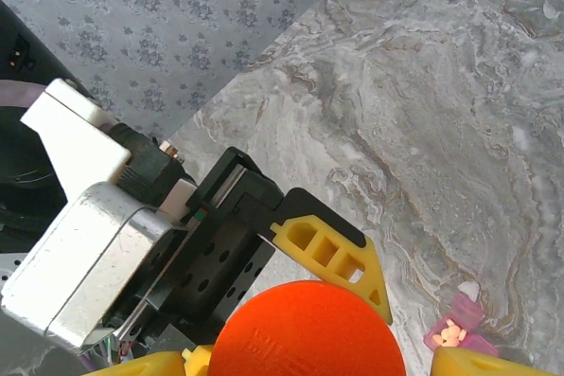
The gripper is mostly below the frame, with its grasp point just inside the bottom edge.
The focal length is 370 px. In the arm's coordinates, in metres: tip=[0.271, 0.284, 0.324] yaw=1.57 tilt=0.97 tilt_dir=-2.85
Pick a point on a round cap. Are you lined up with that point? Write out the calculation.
Round cap: pixel (308, 373)
Where the gripper would land, going straight down: (308, 366)
Error right in the picture ~ 0.001 m
Error up in the picture ~ -0.002 m
Picture right, in the arm's axes = (cos(yaw), sin(yaw)) = (cos(1.57), sin(1.57)) = (0.001, 1.000)
Picture up, in the arm's axes = (-sin(yaw), cos(yaw)) = (-1.000, 0.001)
Move = error right * picture right + error up * picture up = 0.001 * (0.001, 1.000) + (-0.002) * (-1.000, 0.001) = (0.002, 0.001) m
Target = tip + move = (0.271, 0.284) + (0.002, 0.001) = (0.273, 0.285) m
Length of the move = sqrt(0.002**2 + 0.001**2) = 0.002 m
Lined up (within 0.02 m)? 0.002 < 0.02, so yes
